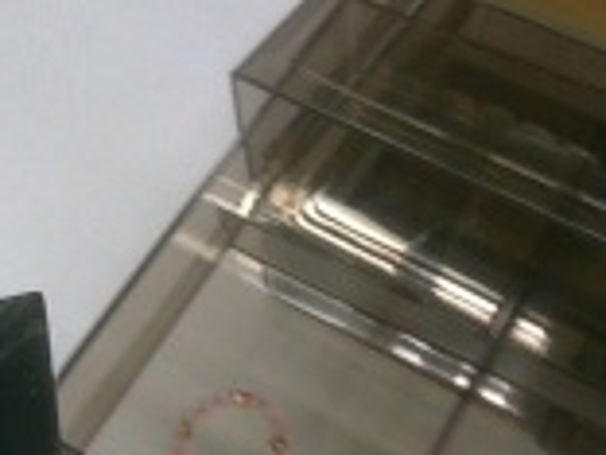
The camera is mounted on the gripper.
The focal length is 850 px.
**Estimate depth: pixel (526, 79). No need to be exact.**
Roughly 30 cm

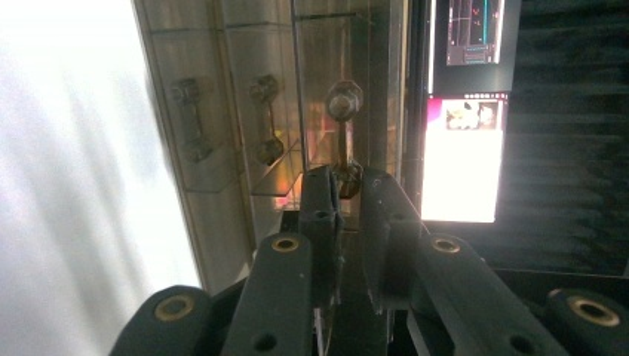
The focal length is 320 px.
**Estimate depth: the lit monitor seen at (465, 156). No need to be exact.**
Roughly 169 cm

